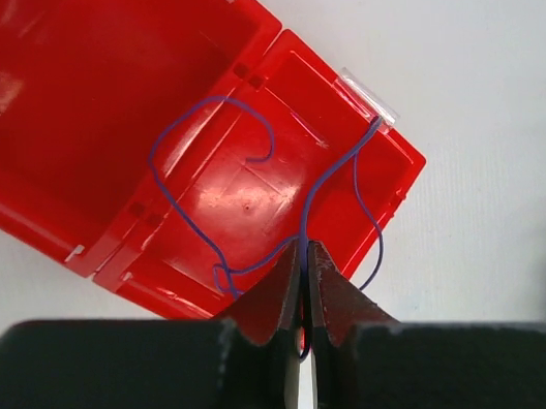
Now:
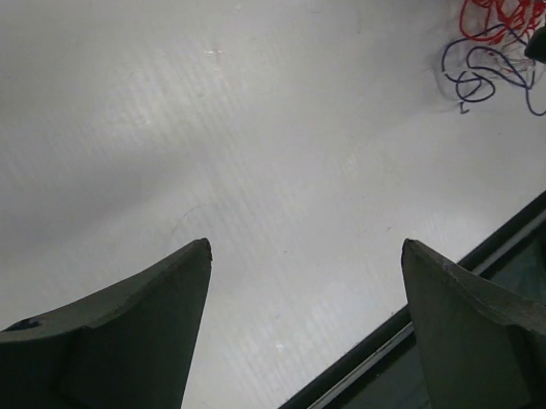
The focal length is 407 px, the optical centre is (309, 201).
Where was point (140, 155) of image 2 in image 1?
out of view
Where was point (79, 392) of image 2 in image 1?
on the gripper
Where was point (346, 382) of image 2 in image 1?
out of view
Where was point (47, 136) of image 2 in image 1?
out of view
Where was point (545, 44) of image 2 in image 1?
moved
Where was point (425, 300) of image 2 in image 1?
on the gripper
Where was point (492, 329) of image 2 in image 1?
on the gripper
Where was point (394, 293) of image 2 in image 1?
out of view
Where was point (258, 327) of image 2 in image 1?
out of view
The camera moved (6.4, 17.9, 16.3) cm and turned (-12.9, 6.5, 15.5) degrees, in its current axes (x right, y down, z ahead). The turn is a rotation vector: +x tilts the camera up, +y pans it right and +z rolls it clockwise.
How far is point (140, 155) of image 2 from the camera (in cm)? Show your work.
Same point in image 1: out of view, so can't triangulate
Depth by eye ≈ 20.5 cm
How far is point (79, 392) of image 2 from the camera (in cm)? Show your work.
Same point in image 1: it moves with the camera, so can't triangulate
Depth by eye ≈ 6.7 cm
